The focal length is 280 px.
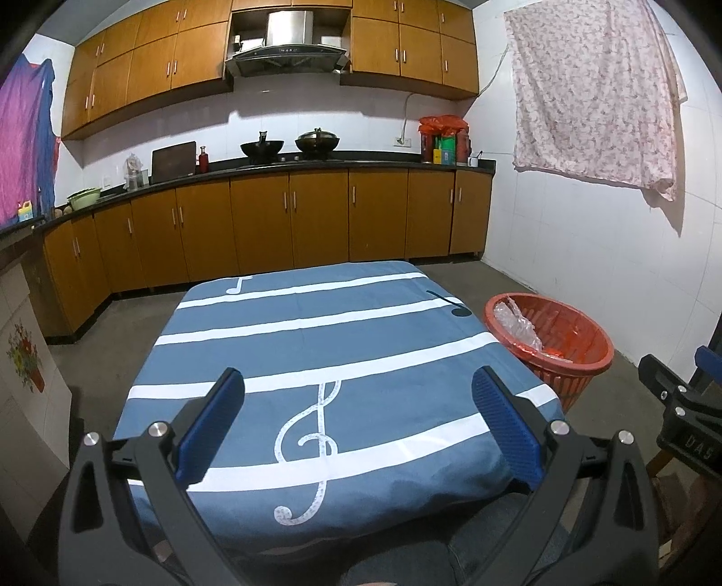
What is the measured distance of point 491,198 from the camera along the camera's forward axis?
77.02 inches

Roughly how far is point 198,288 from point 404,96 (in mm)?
2340

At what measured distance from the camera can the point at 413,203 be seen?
183.9cm

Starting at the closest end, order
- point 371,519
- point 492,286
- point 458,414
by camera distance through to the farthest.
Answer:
point 371,519
point 458,414
point 492,286

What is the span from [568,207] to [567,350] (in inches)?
50.35

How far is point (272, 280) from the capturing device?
23.63 inches

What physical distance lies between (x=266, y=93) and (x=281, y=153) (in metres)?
0.561

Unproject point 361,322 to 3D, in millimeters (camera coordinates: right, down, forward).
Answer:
(2, 45, 446)

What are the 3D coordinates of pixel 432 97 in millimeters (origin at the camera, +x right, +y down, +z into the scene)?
(667, -1802, 2000)

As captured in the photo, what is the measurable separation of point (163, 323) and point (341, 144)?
186.7 cm

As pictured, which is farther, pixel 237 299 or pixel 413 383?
pixel 237 299

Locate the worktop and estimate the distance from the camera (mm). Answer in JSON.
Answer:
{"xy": [384, 325], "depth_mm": 440}

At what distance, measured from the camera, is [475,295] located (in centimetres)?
164.0

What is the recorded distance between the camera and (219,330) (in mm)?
417

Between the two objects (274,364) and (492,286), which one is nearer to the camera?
(274,364)

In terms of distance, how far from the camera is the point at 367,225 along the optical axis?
1832 millimetres

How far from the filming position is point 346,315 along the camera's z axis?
466mm

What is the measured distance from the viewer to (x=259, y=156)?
5.381ft
